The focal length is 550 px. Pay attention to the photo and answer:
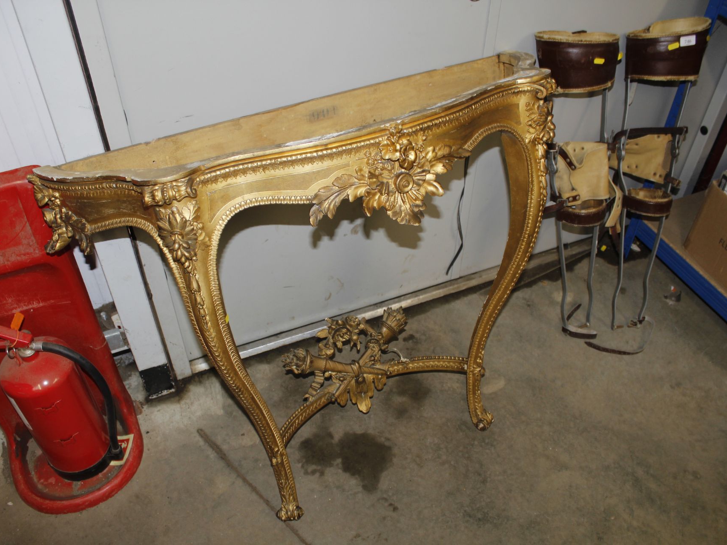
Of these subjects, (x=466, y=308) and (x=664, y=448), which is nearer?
(x=664, y=448)

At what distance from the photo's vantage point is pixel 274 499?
1.74 metres

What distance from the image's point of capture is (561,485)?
1.77m

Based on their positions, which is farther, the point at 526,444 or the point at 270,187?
the point at 526,444

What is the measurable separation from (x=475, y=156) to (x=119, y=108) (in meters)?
1.25

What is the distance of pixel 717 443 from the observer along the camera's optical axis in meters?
1.90

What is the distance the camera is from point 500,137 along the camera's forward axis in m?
2.04

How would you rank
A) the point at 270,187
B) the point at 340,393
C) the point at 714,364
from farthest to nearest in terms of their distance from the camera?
1. the point at 714,364
2. the point at 340,393
3. the point at 270,187

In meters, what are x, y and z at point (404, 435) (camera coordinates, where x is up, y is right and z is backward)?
(-0.57, 0.14, -1.91)

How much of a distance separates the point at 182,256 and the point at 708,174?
2541 mm

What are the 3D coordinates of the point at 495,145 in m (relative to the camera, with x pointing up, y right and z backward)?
(0.48, 0.50, -2.08)

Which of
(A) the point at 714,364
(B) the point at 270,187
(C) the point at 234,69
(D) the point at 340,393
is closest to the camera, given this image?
(B) the point at 270,187

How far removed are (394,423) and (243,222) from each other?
0.88m

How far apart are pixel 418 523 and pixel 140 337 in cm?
109

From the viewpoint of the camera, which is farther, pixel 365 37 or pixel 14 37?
pixel 365 37

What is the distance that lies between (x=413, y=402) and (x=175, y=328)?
899mm

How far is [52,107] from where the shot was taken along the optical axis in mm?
1336

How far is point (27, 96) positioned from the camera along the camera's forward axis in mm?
1339

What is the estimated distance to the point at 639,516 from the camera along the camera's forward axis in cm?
170

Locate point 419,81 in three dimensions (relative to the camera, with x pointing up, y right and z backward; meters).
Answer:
(0.58, 0.17, -1.66)

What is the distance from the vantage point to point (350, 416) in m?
1.97

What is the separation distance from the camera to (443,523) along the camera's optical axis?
5.49 ft

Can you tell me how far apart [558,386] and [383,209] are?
943mm
